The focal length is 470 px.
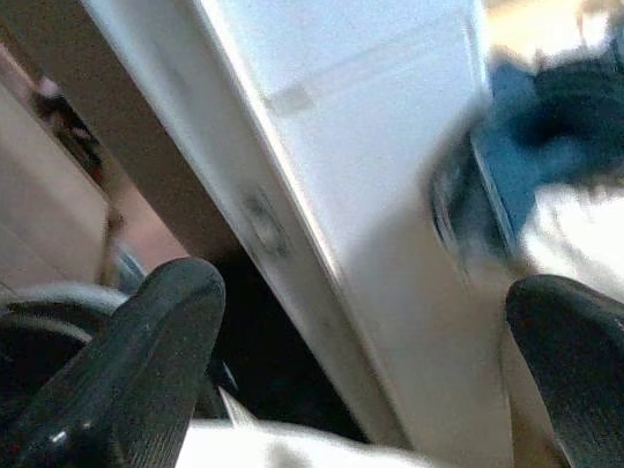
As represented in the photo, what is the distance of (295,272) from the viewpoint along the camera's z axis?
0.342 m

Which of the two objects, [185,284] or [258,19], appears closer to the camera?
[185,284]

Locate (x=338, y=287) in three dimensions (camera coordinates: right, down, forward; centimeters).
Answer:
(2.0, 4.1, 36.1)

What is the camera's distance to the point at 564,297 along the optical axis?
8.3 cm

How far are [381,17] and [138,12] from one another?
0.119m

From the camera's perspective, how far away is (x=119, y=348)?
0.066 m

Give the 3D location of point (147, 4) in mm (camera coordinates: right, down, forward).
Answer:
(-71, -99, 207)

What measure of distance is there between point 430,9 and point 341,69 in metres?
0.056

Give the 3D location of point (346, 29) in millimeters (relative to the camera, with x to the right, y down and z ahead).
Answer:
(18, -106, 245)

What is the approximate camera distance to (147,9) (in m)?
0.209

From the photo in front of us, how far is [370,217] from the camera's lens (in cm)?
32.9

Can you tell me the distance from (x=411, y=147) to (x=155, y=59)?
0.161m

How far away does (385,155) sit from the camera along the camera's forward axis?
30.4 cm

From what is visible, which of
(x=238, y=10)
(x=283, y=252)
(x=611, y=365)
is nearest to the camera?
(x=611, y=365)

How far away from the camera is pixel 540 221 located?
0.284 meters

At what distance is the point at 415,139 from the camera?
11.83 inches

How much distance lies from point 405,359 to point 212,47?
32.5 cm

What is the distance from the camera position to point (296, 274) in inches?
13.52

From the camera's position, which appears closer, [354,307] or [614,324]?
[614,324]

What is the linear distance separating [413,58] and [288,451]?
215 millimetres

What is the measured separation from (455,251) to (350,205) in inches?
2.99

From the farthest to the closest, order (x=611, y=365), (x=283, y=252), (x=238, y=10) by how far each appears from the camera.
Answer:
(x=283, y=252) → (x=238, y=10) → (x=611, y=365)
